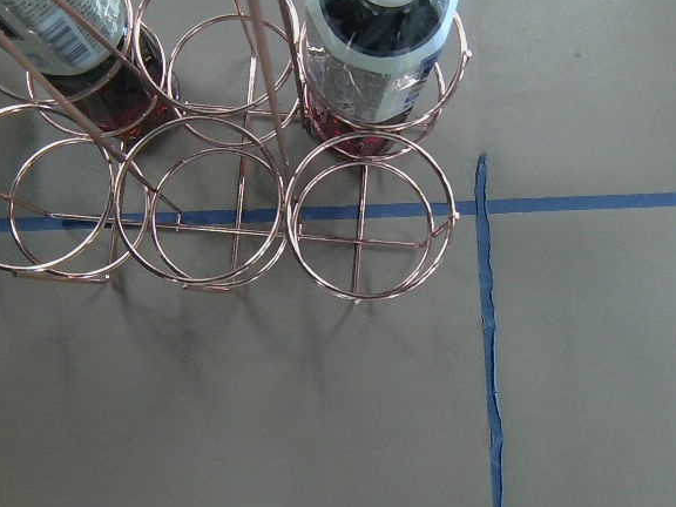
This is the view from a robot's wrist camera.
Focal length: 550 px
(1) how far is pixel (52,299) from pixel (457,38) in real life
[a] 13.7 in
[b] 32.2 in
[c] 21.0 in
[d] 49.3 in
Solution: a
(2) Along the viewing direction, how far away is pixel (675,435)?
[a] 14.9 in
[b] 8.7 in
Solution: a
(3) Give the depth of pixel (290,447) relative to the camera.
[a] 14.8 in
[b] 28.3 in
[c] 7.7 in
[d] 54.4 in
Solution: a
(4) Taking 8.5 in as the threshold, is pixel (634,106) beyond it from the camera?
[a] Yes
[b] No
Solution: a
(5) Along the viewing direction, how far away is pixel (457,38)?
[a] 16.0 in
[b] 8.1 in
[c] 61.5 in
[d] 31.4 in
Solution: a
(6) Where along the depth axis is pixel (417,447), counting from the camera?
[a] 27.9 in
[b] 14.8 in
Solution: b
